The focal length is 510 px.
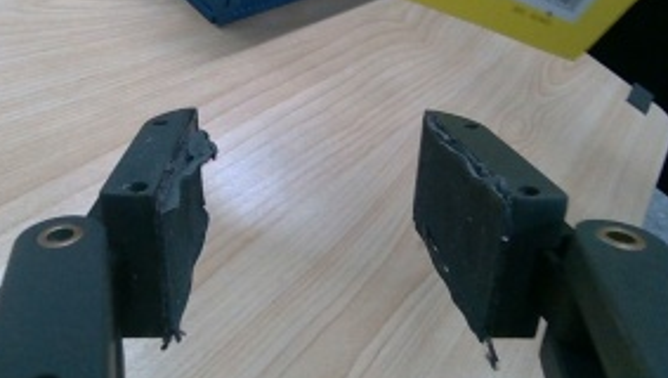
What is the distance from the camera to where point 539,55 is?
1.554 feet

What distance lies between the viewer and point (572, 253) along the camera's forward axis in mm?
77

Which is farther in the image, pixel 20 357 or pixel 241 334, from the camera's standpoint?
pixel 241 334

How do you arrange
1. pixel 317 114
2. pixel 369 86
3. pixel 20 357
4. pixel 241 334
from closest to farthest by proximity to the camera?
pixel 20 357 → pixel 241 334 → pixel 317 114 → pixel 369 86

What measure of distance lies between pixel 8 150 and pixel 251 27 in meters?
0.173

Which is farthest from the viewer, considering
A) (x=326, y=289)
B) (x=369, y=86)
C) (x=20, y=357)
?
(x=369, y=86)

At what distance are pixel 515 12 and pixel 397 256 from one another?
0.123 m

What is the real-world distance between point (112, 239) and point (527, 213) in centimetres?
6.3

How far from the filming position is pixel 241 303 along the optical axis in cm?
21.1

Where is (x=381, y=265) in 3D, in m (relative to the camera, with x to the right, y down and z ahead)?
(0.022, 0.037, 0.254)

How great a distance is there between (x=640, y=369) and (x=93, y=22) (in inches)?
11.45

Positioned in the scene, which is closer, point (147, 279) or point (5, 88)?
point (147, 279)

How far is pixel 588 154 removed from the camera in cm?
40.1

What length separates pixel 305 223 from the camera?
0.250 m

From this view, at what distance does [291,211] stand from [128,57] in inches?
4.83

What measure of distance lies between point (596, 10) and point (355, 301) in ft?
0.510

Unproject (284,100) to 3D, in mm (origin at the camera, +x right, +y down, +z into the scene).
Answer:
(-29, -52, 296)

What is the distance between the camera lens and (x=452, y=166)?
0.322 feet

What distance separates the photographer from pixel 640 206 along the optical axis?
38.6 centimetres

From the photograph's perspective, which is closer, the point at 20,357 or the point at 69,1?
the point at 20,357

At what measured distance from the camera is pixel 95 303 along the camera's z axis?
0.196ft

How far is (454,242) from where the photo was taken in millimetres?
99

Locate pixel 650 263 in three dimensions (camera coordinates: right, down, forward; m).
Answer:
(0.041, 0.010, 0.072)
